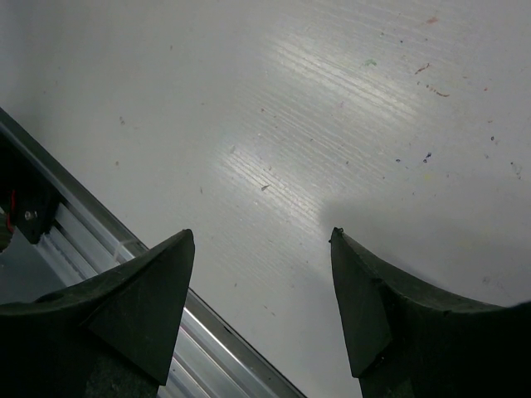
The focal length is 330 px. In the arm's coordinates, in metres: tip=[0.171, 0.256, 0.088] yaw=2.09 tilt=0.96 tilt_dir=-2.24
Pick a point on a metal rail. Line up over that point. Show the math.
Metal rail: pixel (92, 240)
Going straight down, the gripper lands at: (321, 223)
Gap right in the picture ≈ -0.239 m
Gap up in the picture ≈ -0.028 m
Picture right, in the arm's axes = (cos(yaw), sin(yaw)) = (cos(2.09), sin(2.09)) = (-0.496, 0.868)
Picture up, in the arm's axes = (-sin(yaw), cos(yaw)) = (-0.868, -0.496)
Move = gap right × picture right + gap up × picture up = -0.239 × (-0.496, 0.868) + (-0.028) × (-0.868, -0.496) = (0.143, -0.194) m
New position = tip + move = (0.171, 0.256) + (0.143, -0.194) = (0.314, 0.062) m
Distance to move = √(0.143² + (-0.194)²) = 0.241 m
Lined up to begin with (within 0.02 m)? 0.241 ≥ 0.02, so no
